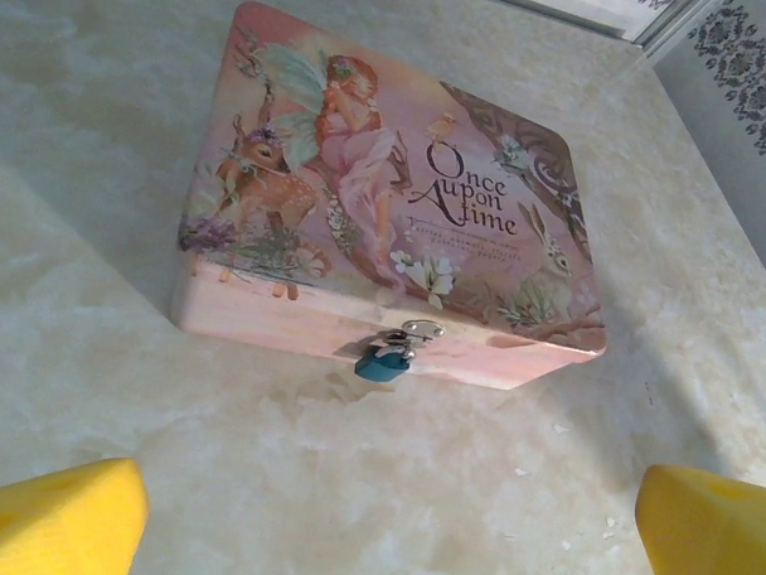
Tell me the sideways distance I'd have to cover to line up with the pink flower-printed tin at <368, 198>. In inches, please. Estimate: 0.5 in to the left.
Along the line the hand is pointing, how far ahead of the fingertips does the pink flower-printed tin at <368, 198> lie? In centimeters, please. 18.9 cm more.
